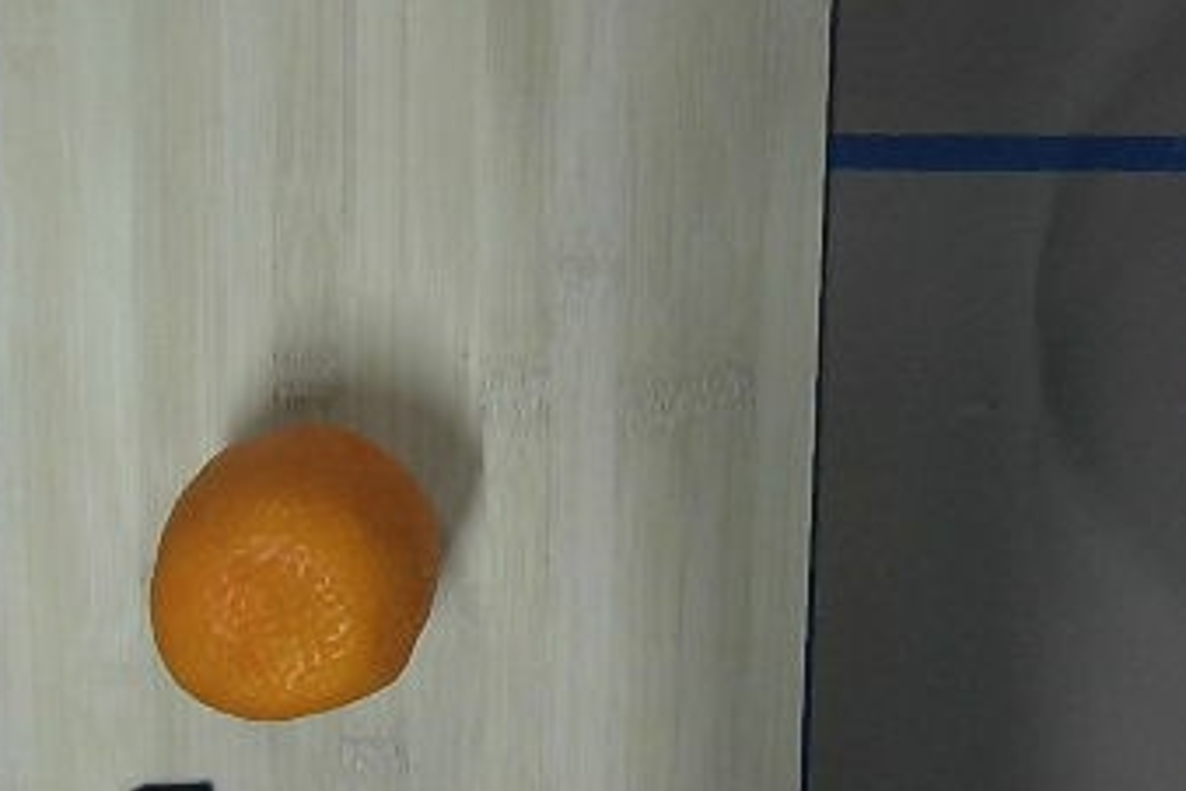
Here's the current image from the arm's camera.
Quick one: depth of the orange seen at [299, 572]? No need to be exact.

I'd say 39 centimetres.

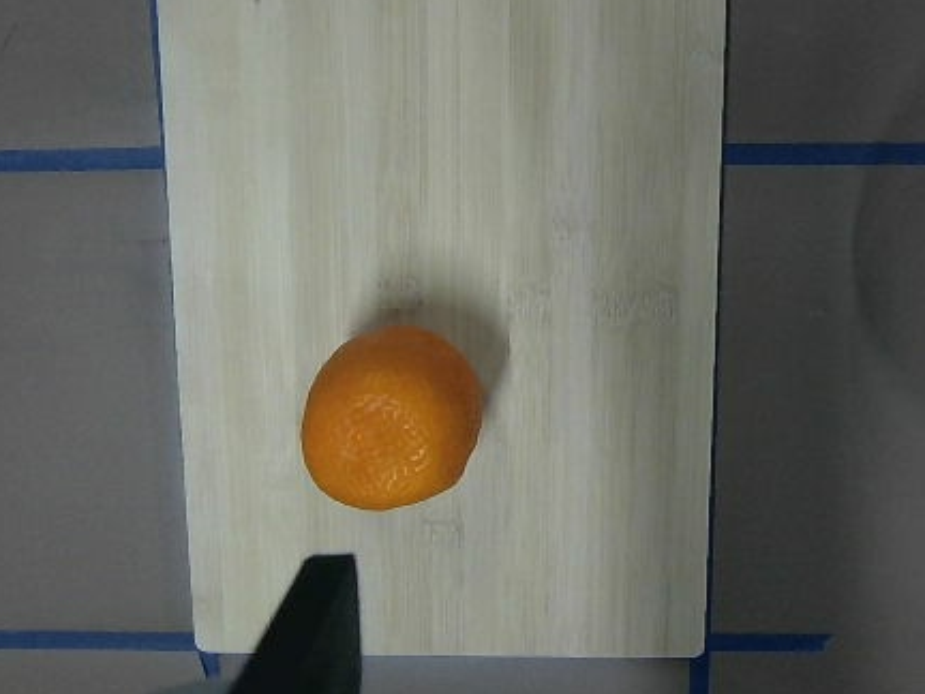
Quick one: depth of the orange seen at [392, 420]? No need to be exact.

I'd say 38 centimetres.

